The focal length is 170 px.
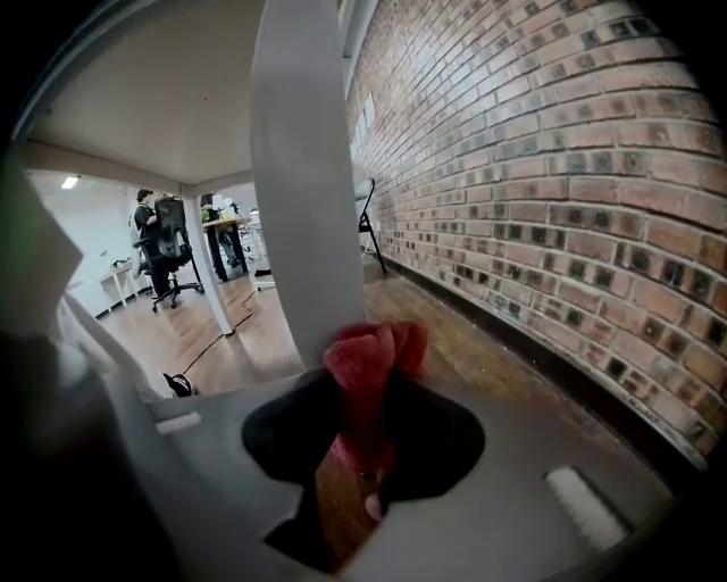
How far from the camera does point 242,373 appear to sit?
0.518 meters

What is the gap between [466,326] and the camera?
643 millimetres

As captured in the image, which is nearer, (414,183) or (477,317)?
(477,317)

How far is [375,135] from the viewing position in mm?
1224

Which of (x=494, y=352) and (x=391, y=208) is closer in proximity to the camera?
(x=494, y=352)

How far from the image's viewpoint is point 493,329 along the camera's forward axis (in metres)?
0.549

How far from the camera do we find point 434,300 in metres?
0.893

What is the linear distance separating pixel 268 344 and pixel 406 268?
3.235ft

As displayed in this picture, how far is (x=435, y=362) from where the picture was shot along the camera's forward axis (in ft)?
1.662

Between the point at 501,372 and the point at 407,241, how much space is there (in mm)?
933

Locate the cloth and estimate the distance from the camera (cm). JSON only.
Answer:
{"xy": [375, 347], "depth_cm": 9.3}

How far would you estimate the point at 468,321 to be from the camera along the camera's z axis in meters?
0.676

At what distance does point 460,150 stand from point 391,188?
0.743 m

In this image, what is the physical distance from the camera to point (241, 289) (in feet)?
4.883

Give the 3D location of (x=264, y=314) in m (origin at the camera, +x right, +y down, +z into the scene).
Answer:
(-0.647, 0.170, 0.951)

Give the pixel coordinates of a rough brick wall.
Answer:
[545,172]

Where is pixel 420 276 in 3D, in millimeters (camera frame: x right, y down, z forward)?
(321, -62, 1046)

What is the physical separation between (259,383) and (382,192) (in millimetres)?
1553
